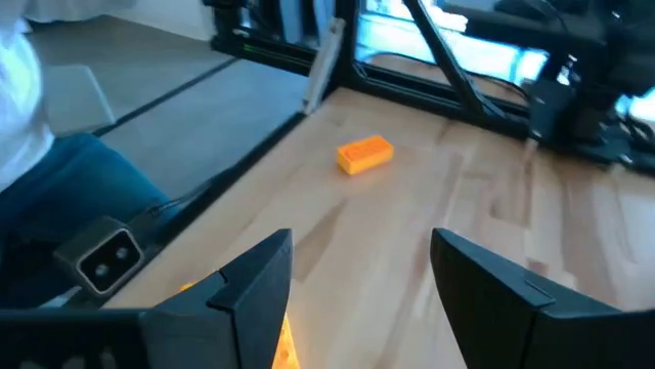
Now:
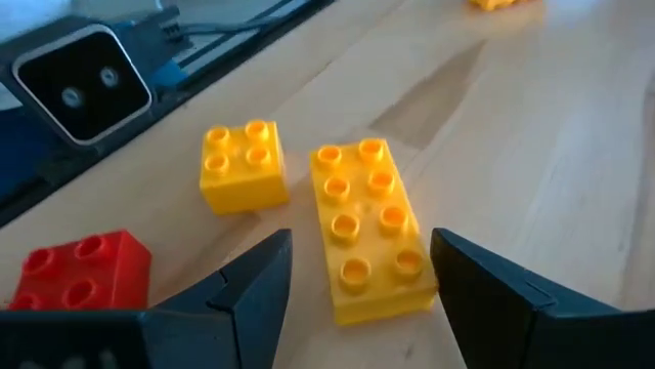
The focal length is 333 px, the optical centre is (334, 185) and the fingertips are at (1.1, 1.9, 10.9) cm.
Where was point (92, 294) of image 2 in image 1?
out of view
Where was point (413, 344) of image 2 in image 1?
out of view
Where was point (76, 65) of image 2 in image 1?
[105, 251]
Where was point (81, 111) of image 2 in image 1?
[105, 276]
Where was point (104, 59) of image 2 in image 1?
[120, 244]
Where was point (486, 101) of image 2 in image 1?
[341, 247]
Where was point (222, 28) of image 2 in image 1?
[181, 197]
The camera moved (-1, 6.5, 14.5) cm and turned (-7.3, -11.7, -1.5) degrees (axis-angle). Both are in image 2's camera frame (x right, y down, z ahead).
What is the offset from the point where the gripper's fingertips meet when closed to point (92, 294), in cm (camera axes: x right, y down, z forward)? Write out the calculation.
Match in image 1: out of view, so can't triangulate
Estimated depth ≈ 9.6 cm
Right of the camera = (x − centre x) × depth ÷ focal length = (92 − 334) × 9.6 ÷ 333 = -7.0 cm
Down from the camera = (y − centre y) × depth ÷ focal length = (294 − 185) × 9.6 ÷ 333 = 3.1 cm
From the fingertips = (right, down, depth) − fingertips = (-7.0, 3.1, 9.6) − (1.1, 1.9, 10.9) = (-8.1, 1.2, -1.3) cm
Between the fingers? no
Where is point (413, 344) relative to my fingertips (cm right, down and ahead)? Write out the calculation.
Match in image 1: out of view, so can't triangulate
Estimated depth ≈ 10.3 cm
Right of the camera = (x − centre x) × depth ÷ focal length = (413 − 334) × 10.3 ÷ 333 = 2.4 cm
Down from the camera = (y − centre y) × depth ÷ focal length = (344 − 185) × 10.3 ÷ 333 = 4.9 cm
From the fingertips = (right, down, depth) − fingertips = (2.4, 4.9, 10.3) − (1.1, 1.9, 10.9) = (1.3, 3.0, -0.6) cm
Between the fingers? no
